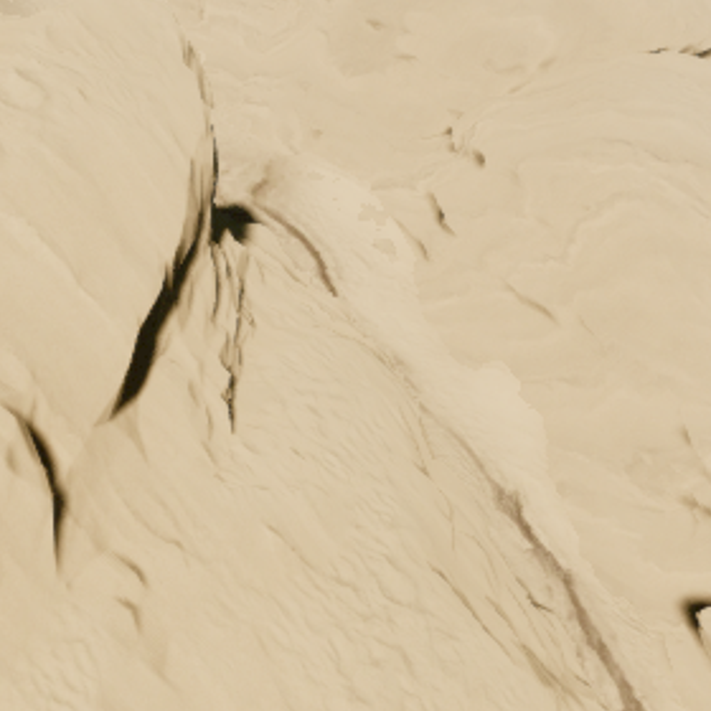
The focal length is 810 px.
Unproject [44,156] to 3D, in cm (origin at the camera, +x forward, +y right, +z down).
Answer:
(1228, -505, -324)

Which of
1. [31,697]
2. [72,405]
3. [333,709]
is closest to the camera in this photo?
[31,697]

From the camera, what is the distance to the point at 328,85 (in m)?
35.2

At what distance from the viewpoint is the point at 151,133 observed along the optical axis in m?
14.3

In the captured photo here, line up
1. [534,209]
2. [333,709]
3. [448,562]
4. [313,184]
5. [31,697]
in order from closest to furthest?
1. [31,697]
2. [333,709]
3. [448,562]
4. [534,209]
5. [313,184]

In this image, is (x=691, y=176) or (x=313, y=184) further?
(x=313, y=184)

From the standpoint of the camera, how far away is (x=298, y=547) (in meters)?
15.4

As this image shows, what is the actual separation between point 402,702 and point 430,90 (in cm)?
2582

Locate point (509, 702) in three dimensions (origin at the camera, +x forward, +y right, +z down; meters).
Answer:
(16.26, 2.62, 6.19)

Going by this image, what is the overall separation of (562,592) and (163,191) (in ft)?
61.6

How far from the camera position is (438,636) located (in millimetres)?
15959

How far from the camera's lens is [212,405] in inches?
602

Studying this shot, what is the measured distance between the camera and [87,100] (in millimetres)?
13521

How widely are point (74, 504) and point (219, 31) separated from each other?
2976 cm

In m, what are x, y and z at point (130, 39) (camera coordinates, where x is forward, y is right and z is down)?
(15.08, -4.48, -6.31)

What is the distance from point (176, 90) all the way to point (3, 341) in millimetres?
6649

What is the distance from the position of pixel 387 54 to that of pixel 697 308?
52.7ft

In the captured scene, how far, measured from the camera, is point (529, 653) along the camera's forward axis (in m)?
18.3

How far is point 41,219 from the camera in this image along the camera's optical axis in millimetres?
12050

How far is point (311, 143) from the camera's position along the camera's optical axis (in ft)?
116

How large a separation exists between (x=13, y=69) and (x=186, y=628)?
9.60m

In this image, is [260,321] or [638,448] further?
[638,448]
